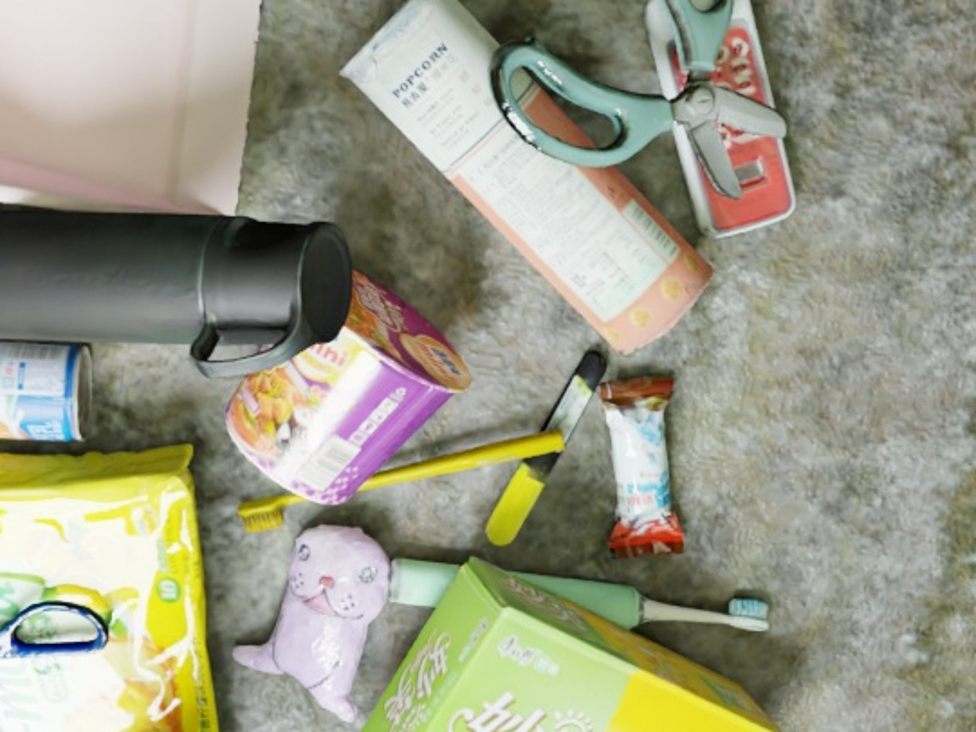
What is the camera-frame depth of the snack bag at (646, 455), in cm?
93.9
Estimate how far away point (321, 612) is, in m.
0.932
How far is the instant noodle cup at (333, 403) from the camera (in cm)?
88.8
